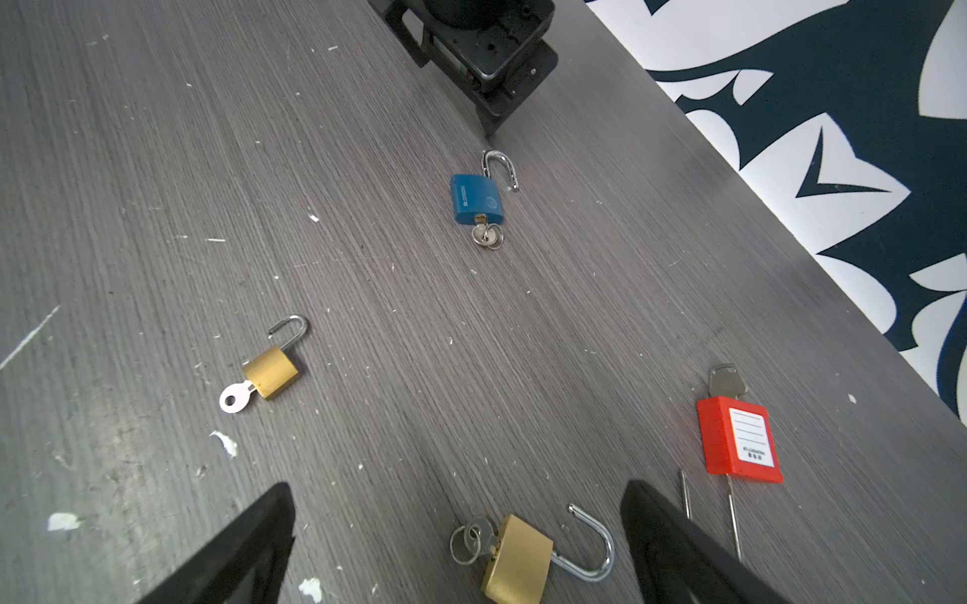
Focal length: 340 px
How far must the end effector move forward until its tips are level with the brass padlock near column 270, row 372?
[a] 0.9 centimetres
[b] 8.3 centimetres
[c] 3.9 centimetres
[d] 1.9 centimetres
[b] 8.3 centimetres
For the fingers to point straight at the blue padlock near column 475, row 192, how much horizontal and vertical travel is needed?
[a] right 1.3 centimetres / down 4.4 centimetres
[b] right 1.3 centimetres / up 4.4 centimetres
[b] right 1.3 centimetres / up 4.4 centimetres
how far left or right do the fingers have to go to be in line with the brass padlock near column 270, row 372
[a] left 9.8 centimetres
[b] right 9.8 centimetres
[a] left 9.8 centimetres
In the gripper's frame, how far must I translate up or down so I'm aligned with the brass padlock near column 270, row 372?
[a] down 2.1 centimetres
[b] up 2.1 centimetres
[a] down 2.1 centimetres
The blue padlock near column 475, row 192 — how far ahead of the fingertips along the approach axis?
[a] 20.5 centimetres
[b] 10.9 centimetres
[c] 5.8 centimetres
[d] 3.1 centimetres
[a] 20.5 centimetres
